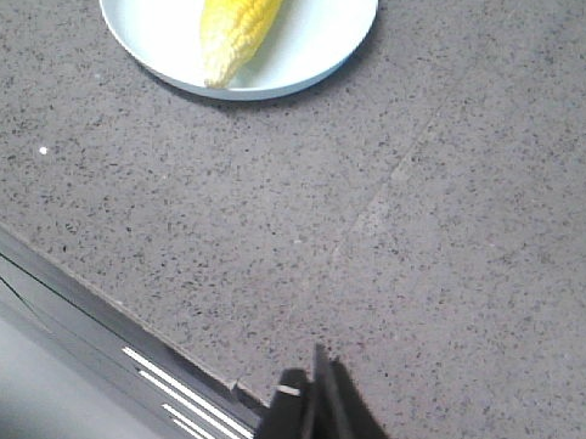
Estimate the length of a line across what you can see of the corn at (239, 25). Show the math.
Actual size ≈ 3.9 cm
Endpoints: (202, 14), (266, 33)
Apparent size = √((266 − 202)² + (33 − 14)²) = 67 px
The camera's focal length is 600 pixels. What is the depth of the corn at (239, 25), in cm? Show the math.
Depth = focal length × actual size ÷ apparent size = 600 × 3.9 ÷ 67 = 34.9 cm
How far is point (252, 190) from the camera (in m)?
0.35
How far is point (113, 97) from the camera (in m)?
0.38
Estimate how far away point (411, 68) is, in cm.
40.5
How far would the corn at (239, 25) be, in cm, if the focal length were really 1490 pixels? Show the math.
Depth = focal length × actual size ÷ apparent size = 1490 × 3.9 ÷ 67 = 86.7 cm
